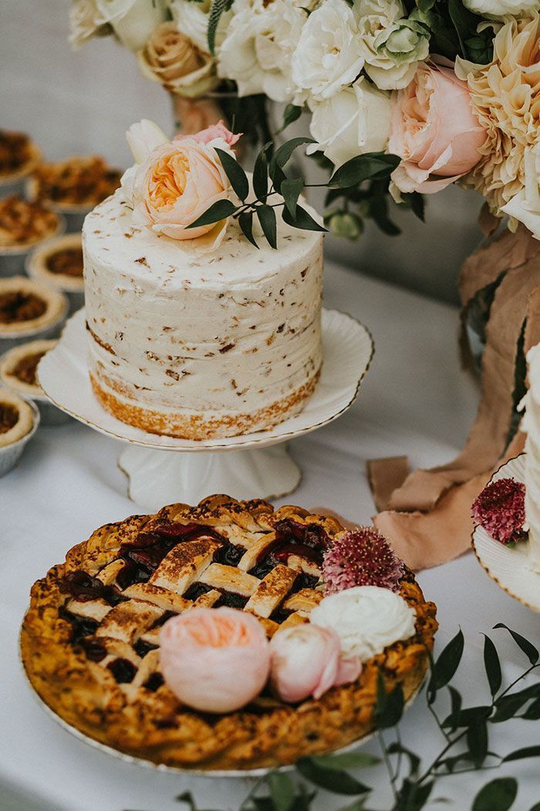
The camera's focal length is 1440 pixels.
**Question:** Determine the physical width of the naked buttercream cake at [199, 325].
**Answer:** 0.167 m

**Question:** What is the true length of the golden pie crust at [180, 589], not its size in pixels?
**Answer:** 0.236 m

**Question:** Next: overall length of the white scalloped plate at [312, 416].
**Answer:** 0.232 m

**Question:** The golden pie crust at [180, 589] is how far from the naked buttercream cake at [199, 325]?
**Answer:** 0.176 m

